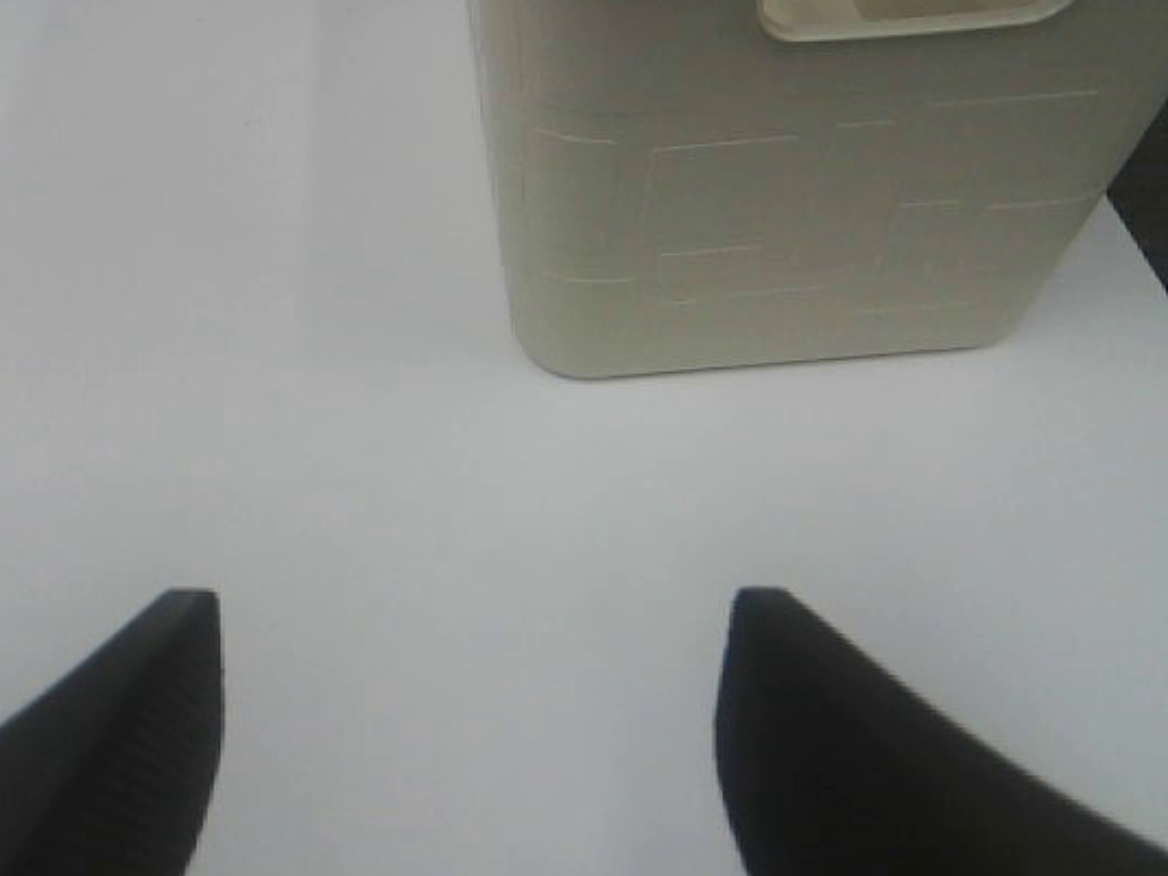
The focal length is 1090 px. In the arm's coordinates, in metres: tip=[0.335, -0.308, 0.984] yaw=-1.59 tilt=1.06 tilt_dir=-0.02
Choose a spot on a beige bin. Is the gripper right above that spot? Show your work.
Beige bin: at (797, 186)
Going straight down, the gripper lands: below the picture
Offset right in the picture ≈ 0.110 m
Offset up in the picture ≈ 0.221 m
Picture right, in the arm's axes = (cos(yaw), sin(yaw)) = (cos(-1.59), sin(-1.59)) = (-0.019, -1.000)
Picture up, in the arm's axes = (-sin(yaw), cos(yaw)) = (1.000, -0.019)
Move = offset right × picture right + offset up × picture up = 0.110 × (-0.019, -1.000) + 0.221 × (1.000, -0.019) = (0.219, -0.114) m
Target = tip + move = (0.335, -0.308) + (0.219, -0.114) = (0.554, -0.422) m
Length of the move = √(0.219² + (-0.114)²) = 0.247 m
Lined up (within 0.02 m)? 0.247 ≥ 0.02, so no
